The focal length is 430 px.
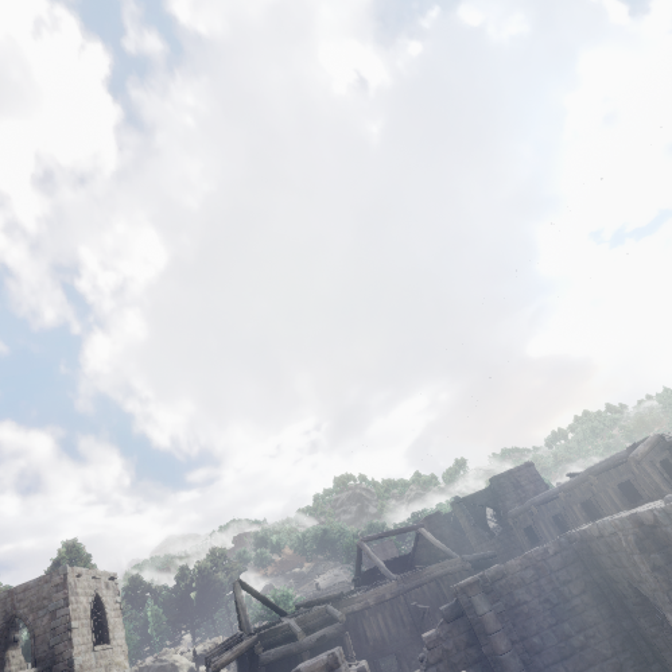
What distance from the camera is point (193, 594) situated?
56.9 m

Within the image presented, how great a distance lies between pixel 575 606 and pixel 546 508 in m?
8.18

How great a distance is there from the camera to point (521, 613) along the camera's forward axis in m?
15.1

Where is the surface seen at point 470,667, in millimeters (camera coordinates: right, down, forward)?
(4662, 11714, 14412)

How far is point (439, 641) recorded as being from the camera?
14.9m

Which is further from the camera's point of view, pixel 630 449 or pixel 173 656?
pixel 173 656

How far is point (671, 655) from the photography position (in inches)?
516

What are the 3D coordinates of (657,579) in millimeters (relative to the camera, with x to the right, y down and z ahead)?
(8374, 6507, 11211)

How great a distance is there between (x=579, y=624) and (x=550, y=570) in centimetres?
180

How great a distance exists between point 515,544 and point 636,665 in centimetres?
1948

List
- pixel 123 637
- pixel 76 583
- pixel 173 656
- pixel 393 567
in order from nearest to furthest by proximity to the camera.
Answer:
pixel 76 583
pixel 123 637
pixel 393 567
pixel 173 656

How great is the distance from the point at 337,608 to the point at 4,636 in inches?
712

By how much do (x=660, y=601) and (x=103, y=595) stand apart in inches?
1128

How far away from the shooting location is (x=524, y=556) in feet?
52.6

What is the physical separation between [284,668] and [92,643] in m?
11.0

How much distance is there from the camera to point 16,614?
21537 mm

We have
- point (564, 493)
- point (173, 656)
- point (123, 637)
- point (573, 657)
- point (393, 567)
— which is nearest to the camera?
point (573, 657)

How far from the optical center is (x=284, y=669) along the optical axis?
21.6 m

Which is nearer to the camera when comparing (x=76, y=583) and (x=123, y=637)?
(x=76, y=583)

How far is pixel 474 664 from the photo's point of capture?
14.4 m

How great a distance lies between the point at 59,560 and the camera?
156ft

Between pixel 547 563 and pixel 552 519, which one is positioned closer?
pixel 547 563

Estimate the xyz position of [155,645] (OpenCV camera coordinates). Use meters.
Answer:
(-27.02, 46.85, 59.67)
